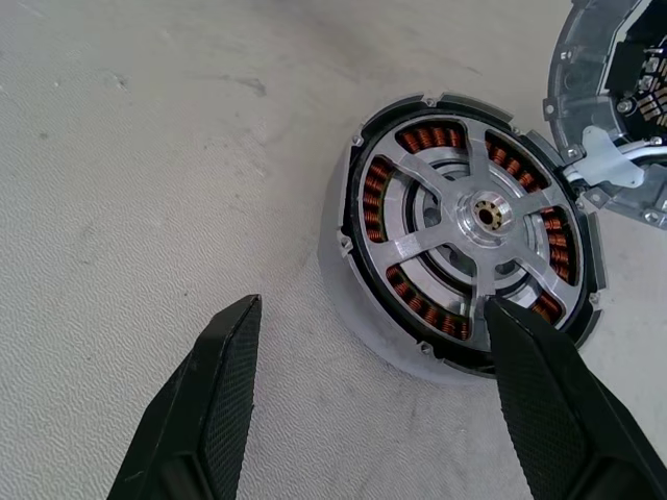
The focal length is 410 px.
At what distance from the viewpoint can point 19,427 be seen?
0.10 m

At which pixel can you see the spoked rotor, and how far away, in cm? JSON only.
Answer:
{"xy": [459, 238], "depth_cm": 11.8}

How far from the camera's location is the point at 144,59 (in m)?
0.14

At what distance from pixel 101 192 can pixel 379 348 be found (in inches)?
3.73

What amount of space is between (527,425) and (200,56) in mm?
153

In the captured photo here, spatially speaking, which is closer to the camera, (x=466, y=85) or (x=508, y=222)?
(x=508, y=222)

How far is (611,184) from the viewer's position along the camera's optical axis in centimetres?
13.1

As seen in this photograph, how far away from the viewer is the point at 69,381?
0.10 m

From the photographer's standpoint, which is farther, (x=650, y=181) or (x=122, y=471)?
(x=650, y=181)

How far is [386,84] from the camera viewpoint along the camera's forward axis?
16.9cm

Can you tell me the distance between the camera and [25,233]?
111mm

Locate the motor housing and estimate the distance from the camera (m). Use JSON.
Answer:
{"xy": [344, 275], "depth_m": 0.112}

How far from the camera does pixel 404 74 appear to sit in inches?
6.85

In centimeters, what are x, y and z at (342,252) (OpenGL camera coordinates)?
(0.3, -0.1, -10.7)

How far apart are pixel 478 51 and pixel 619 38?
0.08 metres

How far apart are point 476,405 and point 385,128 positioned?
0.09 meters

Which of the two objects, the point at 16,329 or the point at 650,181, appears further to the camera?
the point at 650,181

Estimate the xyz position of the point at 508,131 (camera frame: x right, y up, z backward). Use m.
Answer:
(0.061, 0.040, -0.139)

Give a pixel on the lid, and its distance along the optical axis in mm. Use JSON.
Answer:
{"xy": [615, 73], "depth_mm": 123}

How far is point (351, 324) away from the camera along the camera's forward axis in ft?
0.41
